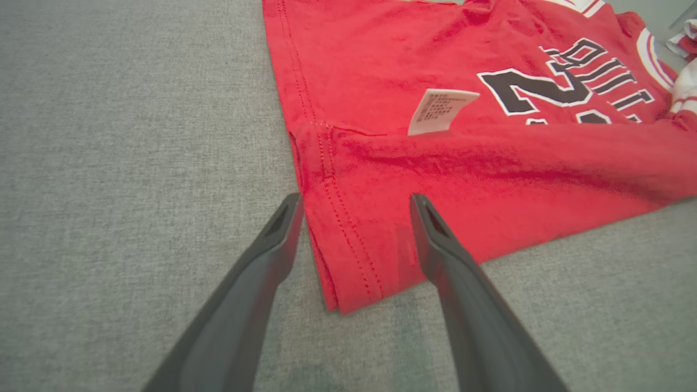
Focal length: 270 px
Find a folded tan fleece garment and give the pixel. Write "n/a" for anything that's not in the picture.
n/a
Would you say the surface at (533,316) is behind the surface at (624,188), depth-wise, from the camera's view? Write 1 for yes and 0 for no.
0
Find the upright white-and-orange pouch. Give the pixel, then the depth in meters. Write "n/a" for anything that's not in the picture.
n/a
how far is the surface at (384,54) from the garment at (463,164) in real life
Measure in meters. Tell me briefly. Write "n/a" for anything that's not in the picture.
Approximately 0.098 meters.
Checking: how far is the surface at (194,227) from my camera right now? Measure in meters. Tell me briefly.
Maybe 0.115 meters.
